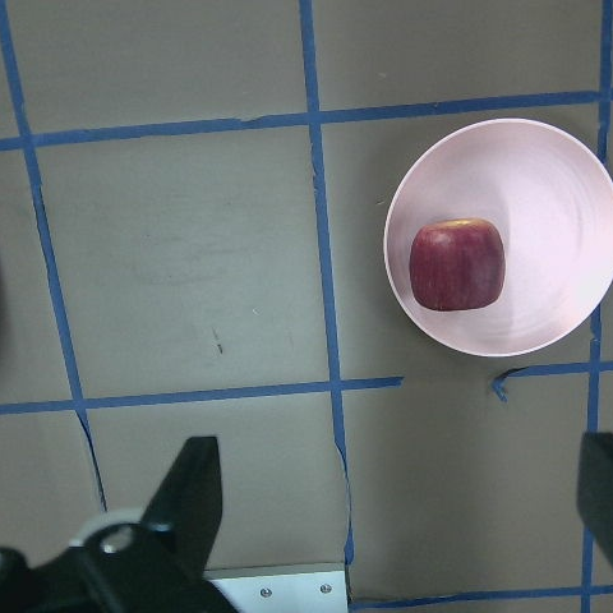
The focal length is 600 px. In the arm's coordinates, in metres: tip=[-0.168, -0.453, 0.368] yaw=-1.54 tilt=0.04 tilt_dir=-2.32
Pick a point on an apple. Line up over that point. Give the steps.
Apple: at (456, 254)
Where the gripper would land: (365, 250)
Offset right in the picture ≈ 0.066 m
Offset up in the picture ≈ 0.006 m
Picture right, in the arm's axes = (cos(yaw), sin(yaw)) = (cos(-1.54), sin(-1.54)) = (0.031, -1.000)
Picture up, in the arm's axes = (-sin(yaw), cos(yaw)) = (1.000, 0.031)
Move = offset right × picture right + offset up × picture up = 0.066 × (0.031, -1.000) + 0.006 × (1.000, 0.031) = (0.008, -0.066) m
New position = tip + move = (-0.168, -0.453) + (0.008, -0.066) = (-0.160, -0.519) m
Length of the move = √(0.008² + (-0.066)²) = 0.066 m
Lined up before moving (within 0.02 m)? 0.066 ≥ 0.02, so no
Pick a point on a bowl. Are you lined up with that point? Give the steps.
Bowl: at (521, 175)
Where the gripper would land: (365, 250)
Offset right in the picture ≈ 0.131 m
Offset up in the picture ≈ 0.061 m
Picture right, in the arm's axes = (cos(yaw), sin(yaw)) = (cos(-1.54), sin(-1.54)) = (0.031, -1.000)
Picture up, in the arm's axes = (-sin(yaw), cos(yaw)) = (1.000, 0.031)
Move = offset right × picture right + offset up × picture up = 0.131 × (0.031, -1.000) + 0.061 × (1.000, 0.031) = (0.065, -0.129) m
New position = tip + move = (-0.168, -0.453) + (0.065, -0.129) = (-0.103, -0.582) m
Length of the move = √(0.065² + (-0.129)²) = 0.144 m
Lined up (within 0.02 m)? 0.144 ≥ 0.02, so no
